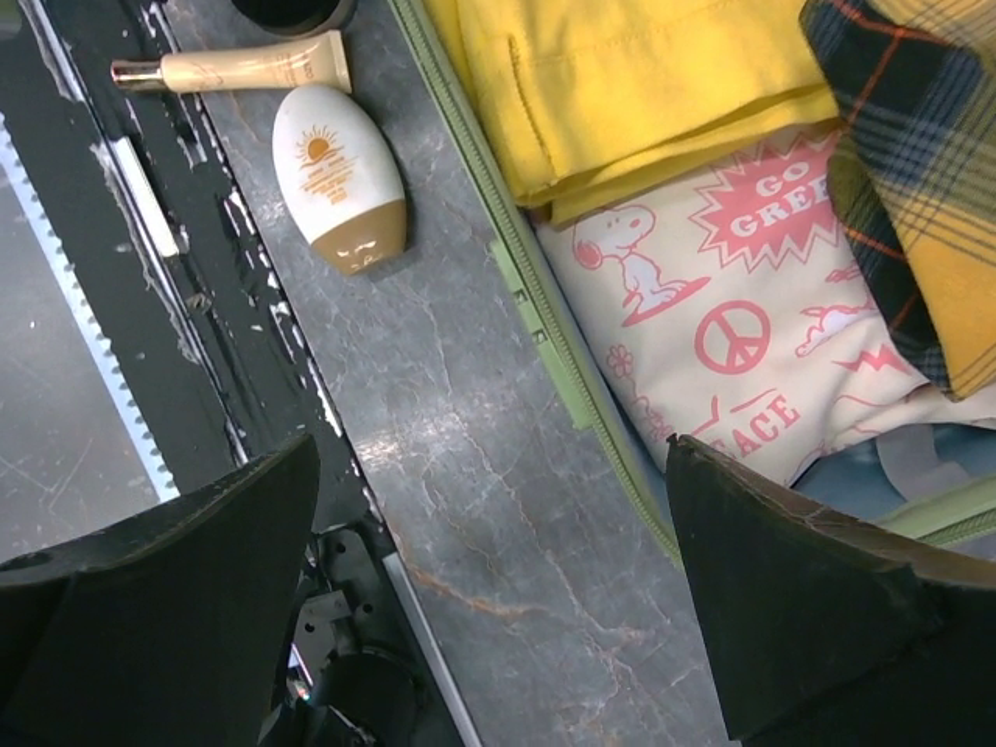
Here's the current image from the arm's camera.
If the white egg-shaped sunscreen bottle at [333, 162] is the target, is a rightward correction in the camera view the wrong move?
Yes.
Would lifting the tan tube straight up in the picture leave it on the right side of the image?
No.
Which direction, right or left, in the camera's frame, would you tell someone to slide the gripper so it sits level with the tan tube side to side?
Left.
